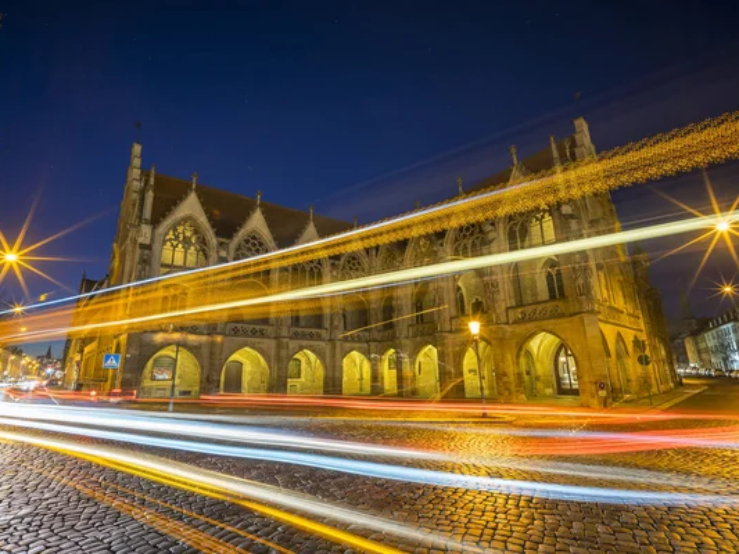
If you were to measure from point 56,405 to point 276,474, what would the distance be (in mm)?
20362

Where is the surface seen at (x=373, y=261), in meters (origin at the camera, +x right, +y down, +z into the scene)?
(0.32, -1.31, 31.66)

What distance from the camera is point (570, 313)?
19607 mm

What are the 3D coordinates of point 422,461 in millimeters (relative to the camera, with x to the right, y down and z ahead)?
(1013, 3582, 7443)

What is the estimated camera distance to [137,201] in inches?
990

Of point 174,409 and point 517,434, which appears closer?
point 517,434

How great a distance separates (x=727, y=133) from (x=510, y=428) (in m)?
12.7

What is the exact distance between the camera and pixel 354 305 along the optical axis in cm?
3145

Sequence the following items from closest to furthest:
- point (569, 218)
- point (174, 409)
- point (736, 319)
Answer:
point (174, 409), point (569, 218), point (736, 319)

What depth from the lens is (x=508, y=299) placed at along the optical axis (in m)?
22.5

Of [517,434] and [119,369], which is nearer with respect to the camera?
[517,434]

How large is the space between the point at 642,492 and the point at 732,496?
1085 millimetres

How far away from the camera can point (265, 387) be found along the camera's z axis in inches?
1028

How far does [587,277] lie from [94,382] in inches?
1190

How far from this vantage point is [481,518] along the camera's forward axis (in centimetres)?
445

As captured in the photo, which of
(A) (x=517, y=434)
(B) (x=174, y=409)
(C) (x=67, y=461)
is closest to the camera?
(C) (x=67, y=461)

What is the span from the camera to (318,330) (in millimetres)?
28076

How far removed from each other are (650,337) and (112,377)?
38.7m

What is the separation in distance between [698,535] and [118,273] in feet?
107

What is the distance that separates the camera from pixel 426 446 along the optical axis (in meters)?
9.02

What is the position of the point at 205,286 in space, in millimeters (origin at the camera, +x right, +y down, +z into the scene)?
(-10910, 604, 25418)

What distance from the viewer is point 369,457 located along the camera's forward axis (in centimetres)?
785

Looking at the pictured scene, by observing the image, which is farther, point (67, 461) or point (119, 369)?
point (119, 369)
